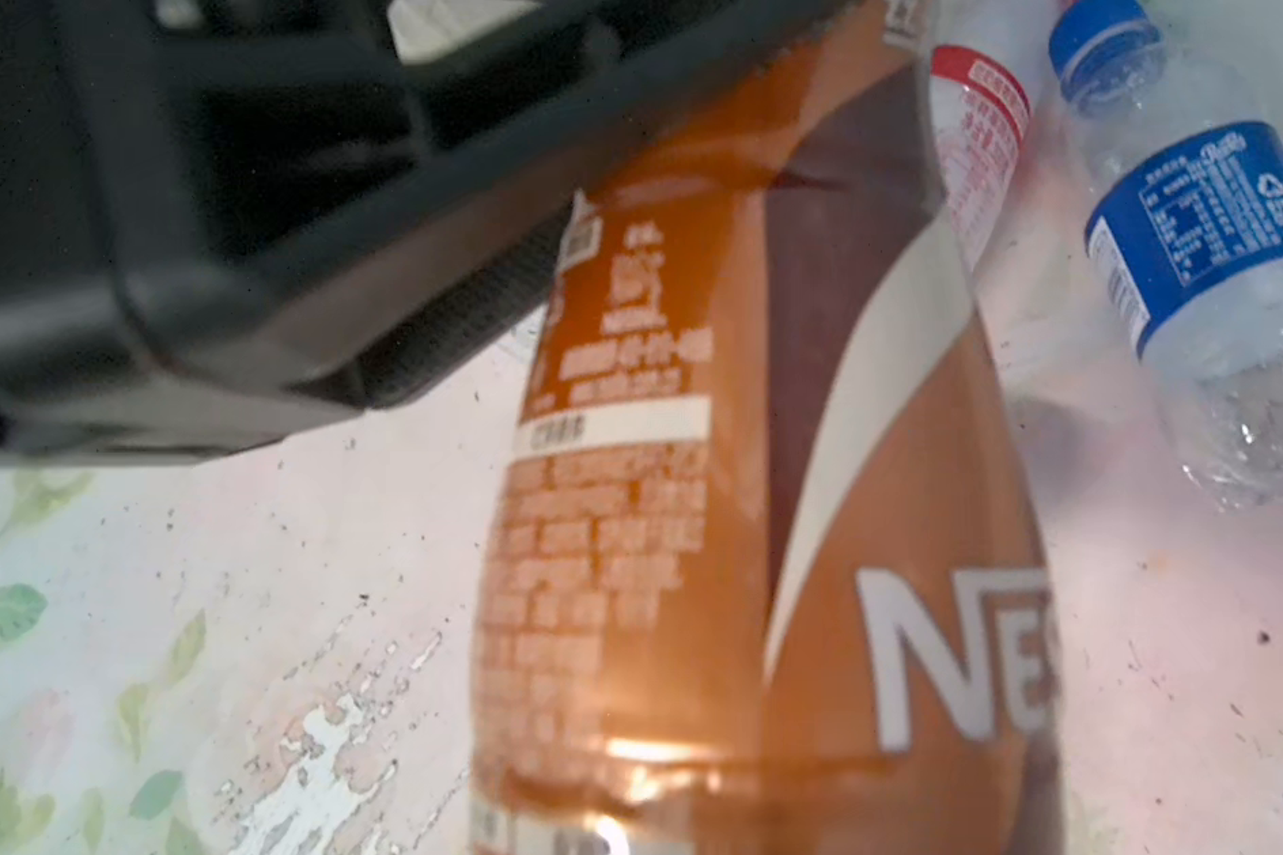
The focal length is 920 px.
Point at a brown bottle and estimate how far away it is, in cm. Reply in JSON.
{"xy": [765, 693], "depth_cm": 6.5}
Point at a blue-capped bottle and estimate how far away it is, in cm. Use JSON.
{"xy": [1255, 320], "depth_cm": 22.5}
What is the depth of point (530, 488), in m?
0.08
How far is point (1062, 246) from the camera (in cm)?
30.9
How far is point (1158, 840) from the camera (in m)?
0.25
